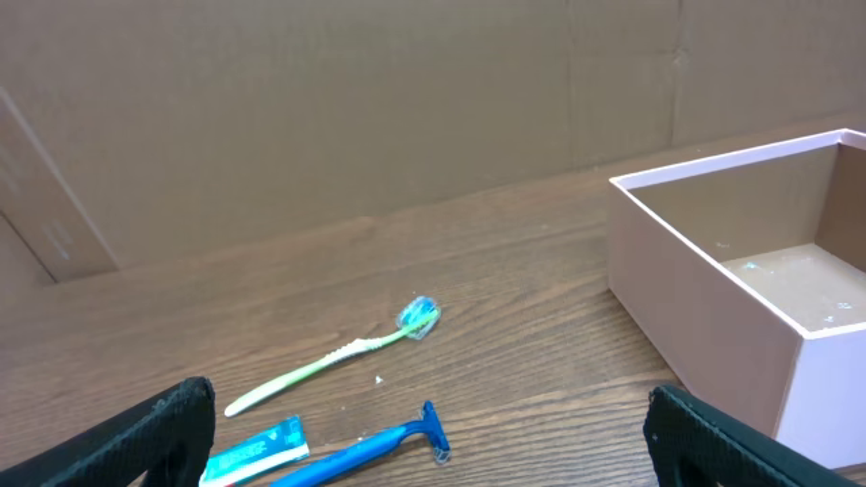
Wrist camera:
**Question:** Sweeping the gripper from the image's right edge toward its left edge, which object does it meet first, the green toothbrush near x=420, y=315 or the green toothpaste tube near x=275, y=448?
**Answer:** the green toothbrush

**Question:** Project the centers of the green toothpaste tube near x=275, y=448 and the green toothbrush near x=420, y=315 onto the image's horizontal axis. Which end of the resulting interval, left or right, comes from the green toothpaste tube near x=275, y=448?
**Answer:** left

